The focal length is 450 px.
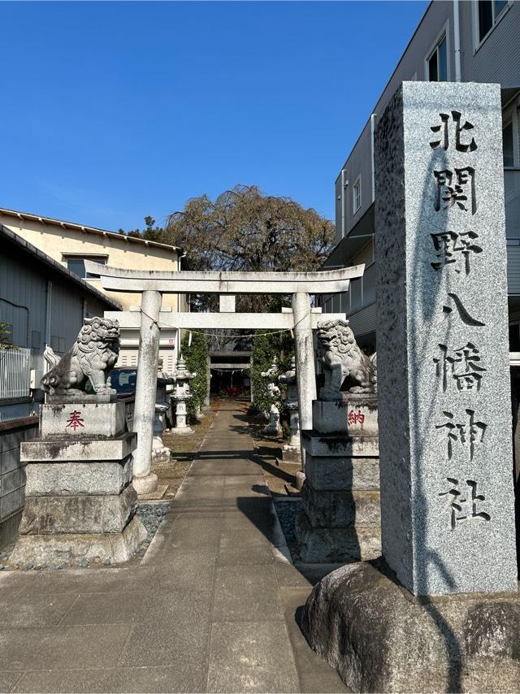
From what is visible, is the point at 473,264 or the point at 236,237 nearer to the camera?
the point at 473,264

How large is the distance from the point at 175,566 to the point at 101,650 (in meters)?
1.63

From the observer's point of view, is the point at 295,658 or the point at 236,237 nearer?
the point at 295,658

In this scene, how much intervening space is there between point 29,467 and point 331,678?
389cm

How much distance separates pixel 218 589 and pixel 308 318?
5.63 meters

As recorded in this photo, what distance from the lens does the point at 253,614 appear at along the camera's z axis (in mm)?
3820

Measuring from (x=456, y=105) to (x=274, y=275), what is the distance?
19.0 feet

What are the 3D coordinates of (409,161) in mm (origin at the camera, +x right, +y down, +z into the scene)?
(1017, -1267, 3076)

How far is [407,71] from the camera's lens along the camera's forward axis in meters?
13.5

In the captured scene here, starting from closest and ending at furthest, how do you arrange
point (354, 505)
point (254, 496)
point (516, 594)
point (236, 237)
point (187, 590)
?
point (516, 594), point (187, 590), point (354, 505), point (254, 496), point (236, 237)

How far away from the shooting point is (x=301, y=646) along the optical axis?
3352mm

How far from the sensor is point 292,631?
3.56 metres

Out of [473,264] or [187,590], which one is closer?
[473,264]

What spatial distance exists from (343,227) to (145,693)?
18.8 metres

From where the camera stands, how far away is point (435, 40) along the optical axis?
38.7 feet

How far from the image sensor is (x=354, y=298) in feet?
55.3

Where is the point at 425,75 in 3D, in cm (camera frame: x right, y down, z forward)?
(456, -749, 1242)

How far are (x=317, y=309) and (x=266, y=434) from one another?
7.26m

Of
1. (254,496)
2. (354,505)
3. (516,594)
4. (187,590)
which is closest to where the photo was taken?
(516,594)

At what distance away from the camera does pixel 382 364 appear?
3.44 m

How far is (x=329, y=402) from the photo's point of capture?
5.68 metres

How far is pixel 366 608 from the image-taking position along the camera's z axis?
285cm

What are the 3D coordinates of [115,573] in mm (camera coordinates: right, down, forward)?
(-1503, 2359, 4699)
